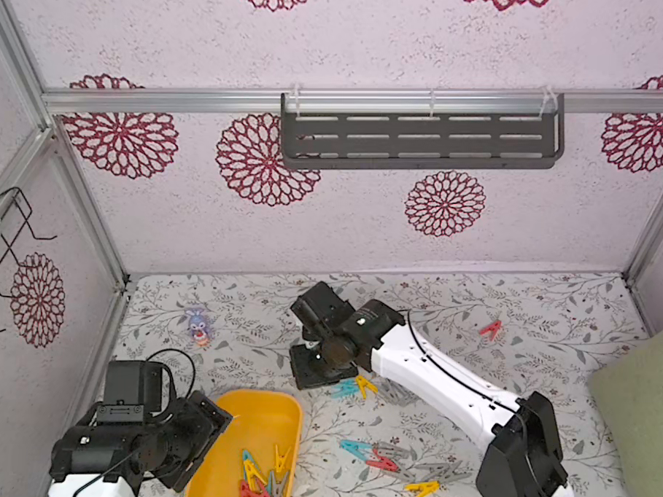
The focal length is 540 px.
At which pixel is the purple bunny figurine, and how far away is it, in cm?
(198, 328), 109.9 cm
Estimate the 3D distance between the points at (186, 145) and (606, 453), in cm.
96.1
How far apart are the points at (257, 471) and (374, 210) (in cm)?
58.5
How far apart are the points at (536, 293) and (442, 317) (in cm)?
22.6
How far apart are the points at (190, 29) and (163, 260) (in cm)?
52.2
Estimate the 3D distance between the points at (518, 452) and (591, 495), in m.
0.446
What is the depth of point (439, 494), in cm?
91.6
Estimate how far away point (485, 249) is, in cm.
124.7
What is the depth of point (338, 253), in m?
1.250
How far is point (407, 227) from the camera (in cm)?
120.3
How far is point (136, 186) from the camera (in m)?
1.104
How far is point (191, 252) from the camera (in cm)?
123.5
